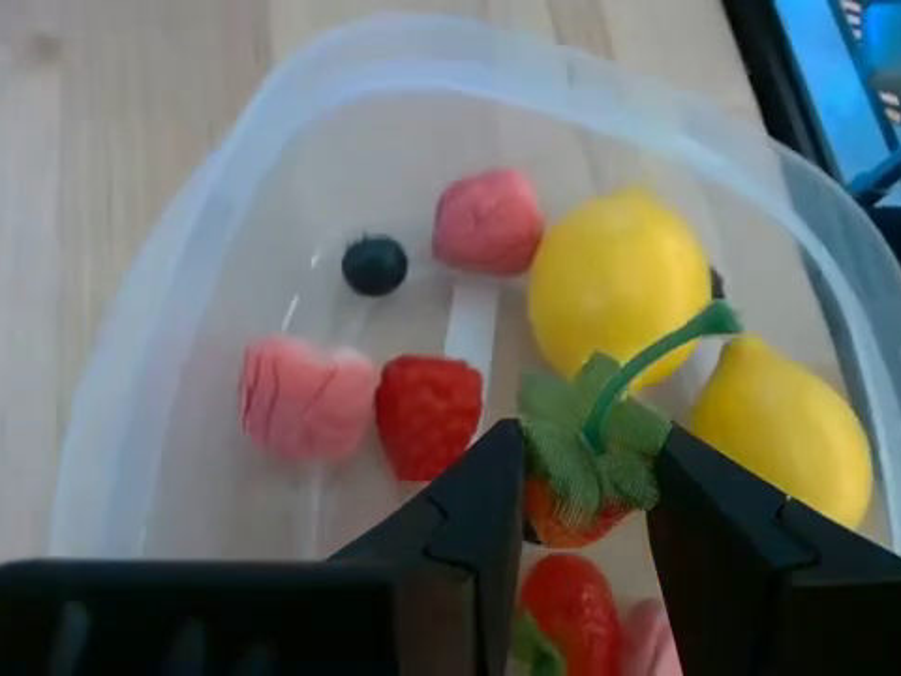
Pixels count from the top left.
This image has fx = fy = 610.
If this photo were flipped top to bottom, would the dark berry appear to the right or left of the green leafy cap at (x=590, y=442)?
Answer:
left
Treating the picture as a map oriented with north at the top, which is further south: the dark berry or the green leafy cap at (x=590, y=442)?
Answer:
the green leafy cap
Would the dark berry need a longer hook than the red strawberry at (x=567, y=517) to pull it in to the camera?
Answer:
yes
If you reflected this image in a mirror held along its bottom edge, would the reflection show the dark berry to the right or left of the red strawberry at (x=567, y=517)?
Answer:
left
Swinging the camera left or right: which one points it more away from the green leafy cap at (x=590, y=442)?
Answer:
left
